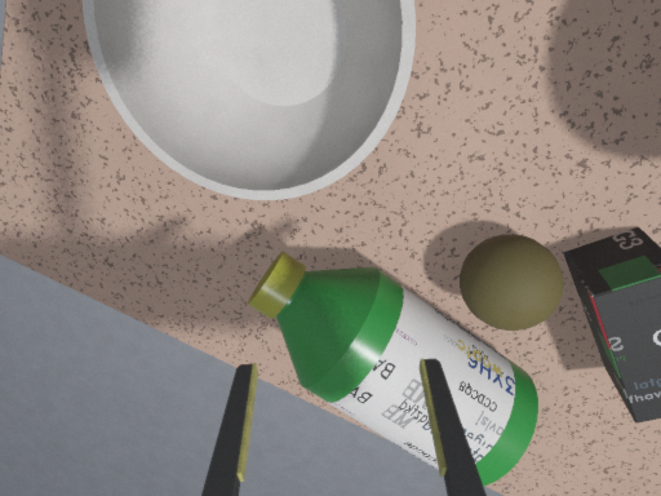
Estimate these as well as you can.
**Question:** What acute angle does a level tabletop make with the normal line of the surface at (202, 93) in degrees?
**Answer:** 40

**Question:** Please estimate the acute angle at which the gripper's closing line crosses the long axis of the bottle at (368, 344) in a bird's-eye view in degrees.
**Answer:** 37

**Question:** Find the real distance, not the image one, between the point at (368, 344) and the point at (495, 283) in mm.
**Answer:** 59

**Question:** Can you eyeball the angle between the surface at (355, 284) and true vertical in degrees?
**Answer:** 6

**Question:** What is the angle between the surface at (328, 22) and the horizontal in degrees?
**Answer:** 0

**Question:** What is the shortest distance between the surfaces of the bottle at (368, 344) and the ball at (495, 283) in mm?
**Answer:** 10

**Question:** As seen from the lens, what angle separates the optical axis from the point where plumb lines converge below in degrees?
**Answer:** 30

